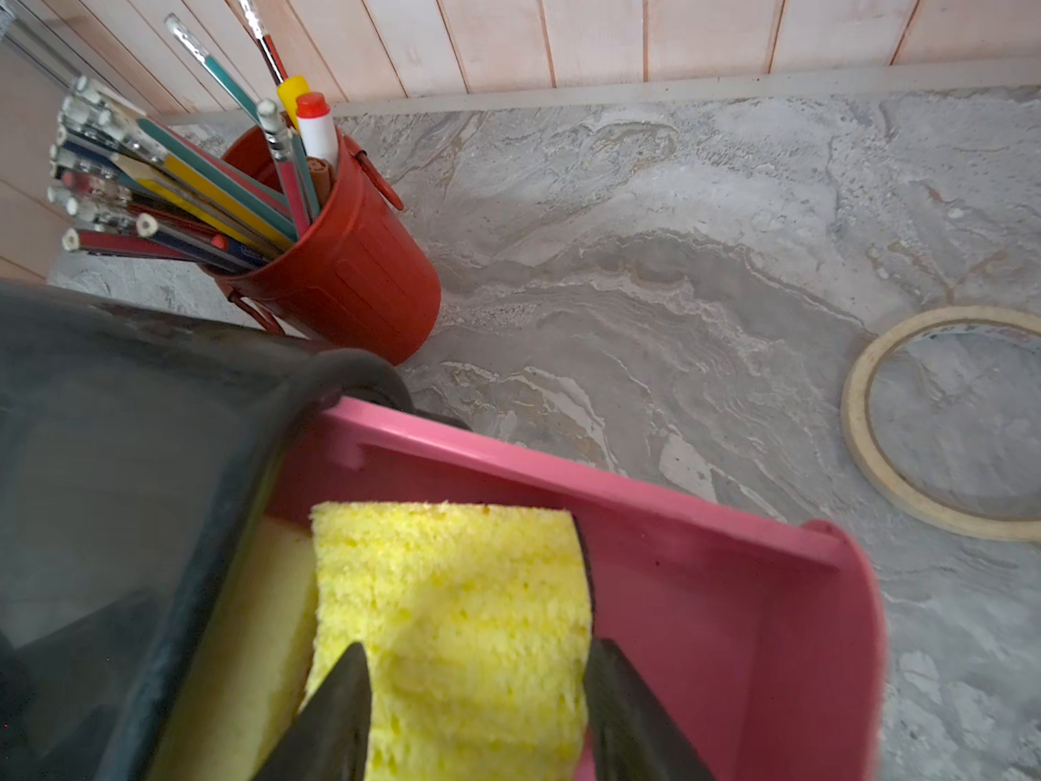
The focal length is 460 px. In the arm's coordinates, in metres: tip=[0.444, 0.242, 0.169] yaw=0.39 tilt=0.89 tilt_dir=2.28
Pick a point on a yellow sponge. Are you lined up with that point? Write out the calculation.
Yellow sponge: pixel (457, 572)
Where the gripper would land if it went straight down: (486, 669)
Error right in the image ≈ -0.005 m
Error up in the image ≈ 0.018 m
Image right, in the arm's axes = (cos(yaw), sin(yaw)) = (cos(0.39), sin(0.39)) = (0.925, 0.380)
Image up, in the arm's axes = (-sin(yaw), cos(yaw)) = (-0.380, 0.925)
Move = error right × image right + error up × image up = -0.005 × (0.925, 0.380) + 0.018 × (-0.380, 0.925) = (-0.011, 0.015) m
New position = tip + move = (0.444, 0.242) + (-0.011, 0.015) = (0.433, 0.257) m
Distance to move = √((-0.011)² + 0.015²) = 0.019 m
Lined up (within 0.02 m)? 0.019 < 0.02, so yes
